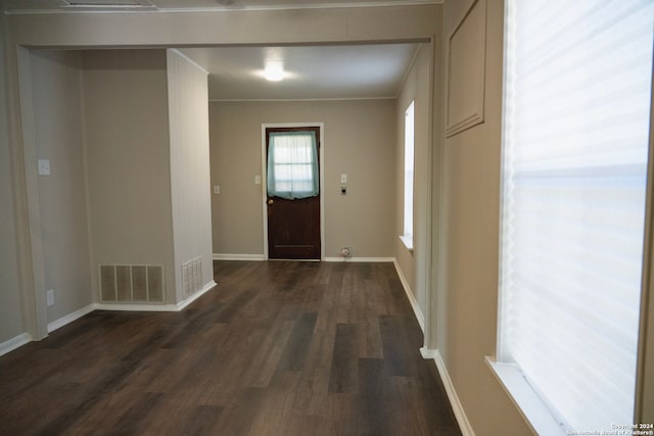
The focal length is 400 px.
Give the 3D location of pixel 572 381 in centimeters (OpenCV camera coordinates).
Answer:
(66, 44, 108)

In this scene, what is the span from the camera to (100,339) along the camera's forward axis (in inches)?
125

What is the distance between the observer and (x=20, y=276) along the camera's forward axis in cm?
308

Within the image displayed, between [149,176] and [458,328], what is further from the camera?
[149,176]

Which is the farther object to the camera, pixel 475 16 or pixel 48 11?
pixel 48 11

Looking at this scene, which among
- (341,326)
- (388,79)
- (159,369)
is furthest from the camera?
(388,79)

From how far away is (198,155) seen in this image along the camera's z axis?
4.35 m

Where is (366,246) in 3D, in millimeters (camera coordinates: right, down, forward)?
(612, 445, 6266)

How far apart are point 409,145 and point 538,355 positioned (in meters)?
3.73

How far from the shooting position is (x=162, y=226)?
3.79 meters

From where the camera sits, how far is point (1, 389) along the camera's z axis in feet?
7.90

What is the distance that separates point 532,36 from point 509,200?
0.56 metres

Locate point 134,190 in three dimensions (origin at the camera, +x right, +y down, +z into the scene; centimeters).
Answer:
(-181, -26, 379)

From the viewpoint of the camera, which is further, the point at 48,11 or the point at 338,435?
the point at 48,11

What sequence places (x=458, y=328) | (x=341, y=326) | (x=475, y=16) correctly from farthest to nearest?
(x=341, y=326) > (x=458, y=328) > (x=475, y=16)

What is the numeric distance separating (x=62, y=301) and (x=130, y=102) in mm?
1881

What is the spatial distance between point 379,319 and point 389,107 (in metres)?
3.57

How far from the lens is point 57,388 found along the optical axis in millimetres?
2430

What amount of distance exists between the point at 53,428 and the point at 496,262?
2.27 metres

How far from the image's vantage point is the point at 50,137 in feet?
11.0

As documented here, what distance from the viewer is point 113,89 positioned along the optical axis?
373 centimetres

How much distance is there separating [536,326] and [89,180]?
3.90 metres

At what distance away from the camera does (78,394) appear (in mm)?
2361
